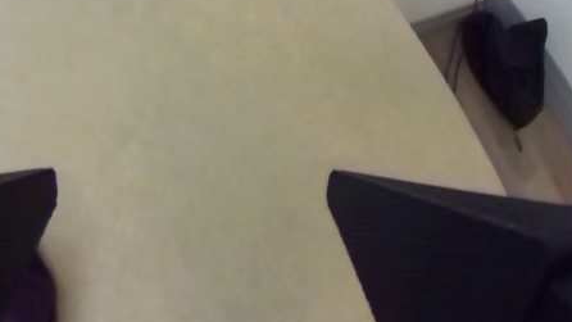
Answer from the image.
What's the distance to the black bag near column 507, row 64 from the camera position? 1.35m
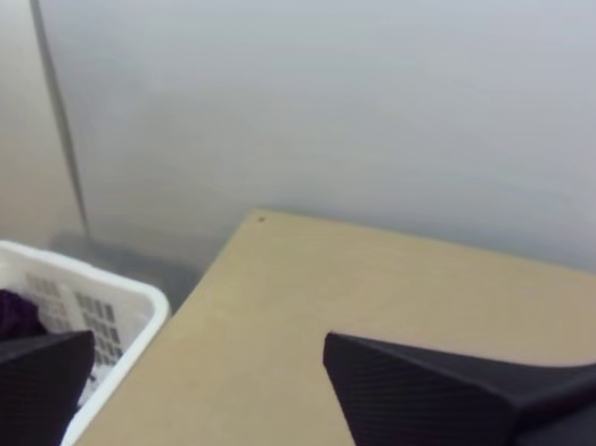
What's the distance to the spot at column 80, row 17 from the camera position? 0.51m
